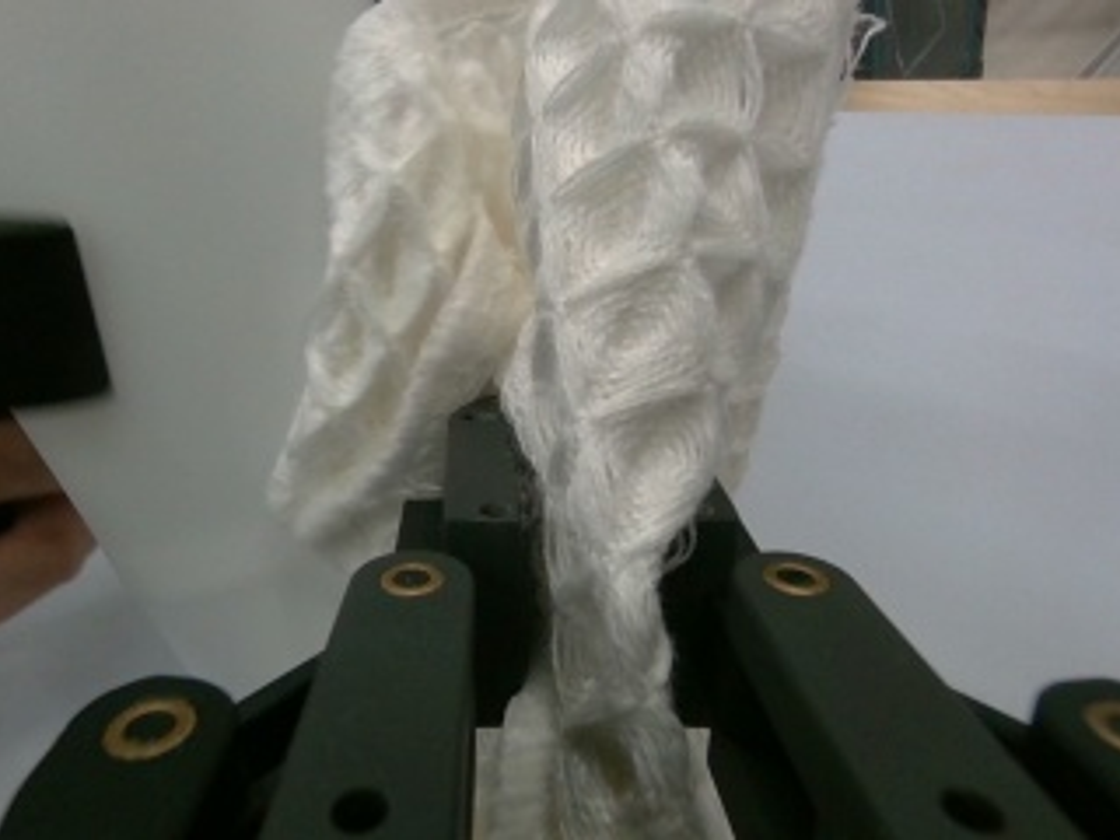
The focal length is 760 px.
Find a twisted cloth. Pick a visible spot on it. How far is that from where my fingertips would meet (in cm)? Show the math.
Where the fingertips would meet: pixel (556, 463), depth ≈ 11.2 cm
Twisted cloth: pixel (575, 138), depth ≈ 7.8 cm
Forward = object depth − fingertip depth = 7.8 − 11.2 = -3.4 cm
Right of the fingertips ≈ -0.1 cm
Down from the fingertips ≈ -3.5 cm
Total distance = √(forward² + right² + down²) = √((-3.4)² + (-0.1)² + (-3.5)²) = 4.9 cm
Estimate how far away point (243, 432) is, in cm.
13.5
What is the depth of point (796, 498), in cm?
21.5
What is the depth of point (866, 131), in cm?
37.6
